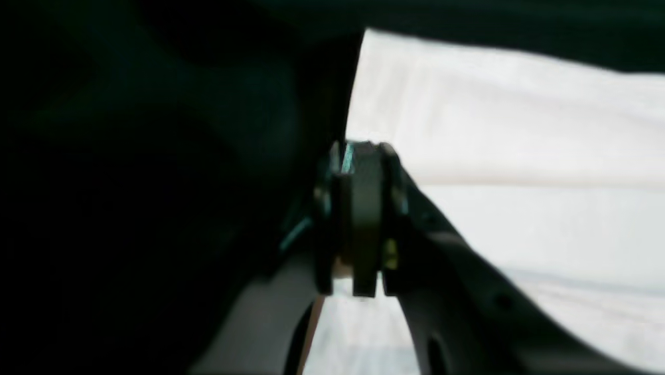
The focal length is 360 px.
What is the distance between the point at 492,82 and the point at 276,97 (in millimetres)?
108

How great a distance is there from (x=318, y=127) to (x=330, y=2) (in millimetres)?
64

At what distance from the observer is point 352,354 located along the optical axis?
176 millimetres

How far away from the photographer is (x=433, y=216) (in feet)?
0.284

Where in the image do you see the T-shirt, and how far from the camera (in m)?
(552,140), 0.163 m

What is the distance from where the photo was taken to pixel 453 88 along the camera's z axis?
17.2 centimetres

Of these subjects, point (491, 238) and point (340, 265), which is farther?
point (491, 238)

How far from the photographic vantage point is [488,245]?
0.541 ft

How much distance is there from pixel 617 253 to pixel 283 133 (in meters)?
0.169

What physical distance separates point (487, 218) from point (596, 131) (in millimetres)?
65

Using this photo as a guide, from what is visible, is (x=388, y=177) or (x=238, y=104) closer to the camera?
(x=388, y=177)

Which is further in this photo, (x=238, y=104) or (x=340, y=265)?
(x=238, y=104)

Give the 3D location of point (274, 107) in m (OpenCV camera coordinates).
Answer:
(-0.029, -0.041, 0.188)

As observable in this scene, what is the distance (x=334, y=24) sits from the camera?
0.603 ft

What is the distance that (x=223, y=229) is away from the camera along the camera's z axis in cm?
18.9

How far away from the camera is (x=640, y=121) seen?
0.157m

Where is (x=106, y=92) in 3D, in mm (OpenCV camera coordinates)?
(-116, -49, 192)

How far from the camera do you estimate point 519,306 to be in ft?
0.196
